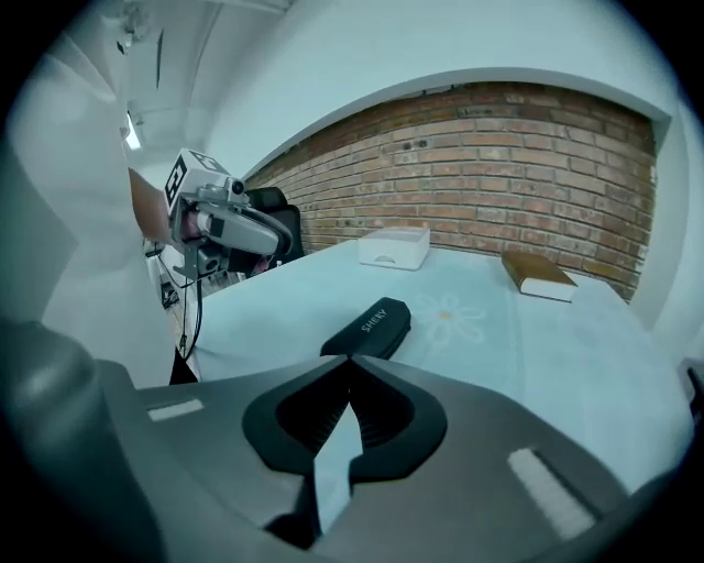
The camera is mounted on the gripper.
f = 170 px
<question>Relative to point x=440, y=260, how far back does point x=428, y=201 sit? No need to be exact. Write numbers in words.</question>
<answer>one hundred twenty-one millimetres</answer>
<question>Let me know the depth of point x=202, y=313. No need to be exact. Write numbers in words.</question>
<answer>three hundred fifty-seven millimetres</answer>
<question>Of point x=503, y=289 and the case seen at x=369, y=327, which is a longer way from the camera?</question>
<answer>point x=503, y=289</answer>
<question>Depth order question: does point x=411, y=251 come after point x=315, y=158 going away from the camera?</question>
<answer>no</answer>
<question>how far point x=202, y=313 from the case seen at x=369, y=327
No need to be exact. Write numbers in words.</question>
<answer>four hundred forty-eight millimetres</answer>
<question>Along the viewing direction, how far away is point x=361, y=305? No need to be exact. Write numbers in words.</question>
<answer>three hundred fifty-three millimetres</answer>
